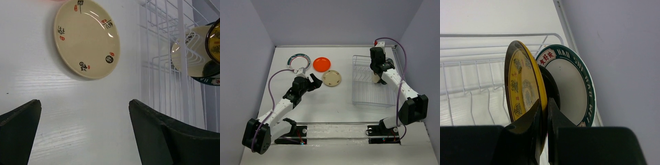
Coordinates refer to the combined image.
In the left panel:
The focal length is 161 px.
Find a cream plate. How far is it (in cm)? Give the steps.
Position in the image: (87, 37)
Edge pixels: (67, 2), (106, 76)
Size in the image = √((106 − 67)² + (76 − 2)²) = 84 px
Real size ≈ 14.8 cm
Depth = focal length × real size ÷ size in the image = 161 × 14.8 ÷ 84 = 28.4 cm
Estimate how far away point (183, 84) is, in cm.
31.0
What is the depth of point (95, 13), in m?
0.319
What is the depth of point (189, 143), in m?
0.061
